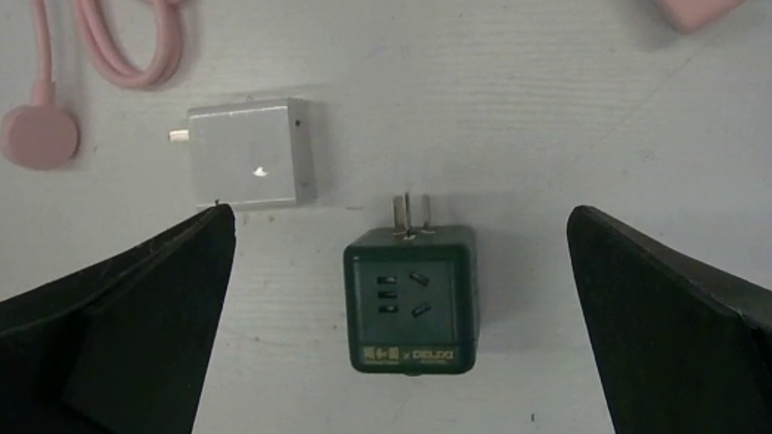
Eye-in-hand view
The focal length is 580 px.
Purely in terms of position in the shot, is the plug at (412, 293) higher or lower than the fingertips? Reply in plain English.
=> In the shot, the plug at (412, 293) appears lower than the fingertips.
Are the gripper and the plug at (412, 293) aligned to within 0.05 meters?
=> nope
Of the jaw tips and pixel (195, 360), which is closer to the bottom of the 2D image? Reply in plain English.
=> Pixel (195, 360) is nearer the bottom of the 2D image than the jaw tips.
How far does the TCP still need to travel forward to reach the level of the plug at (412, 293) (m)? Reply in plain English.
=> Ignoring sideways offset, the plug at (412, 293) is ahead of the fingertips along the gripper's axis by 0.031 meters.
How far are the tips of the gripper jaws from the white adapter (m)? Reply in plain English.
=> From the end effector fingertips to the white adapter it is 0.160 meters.
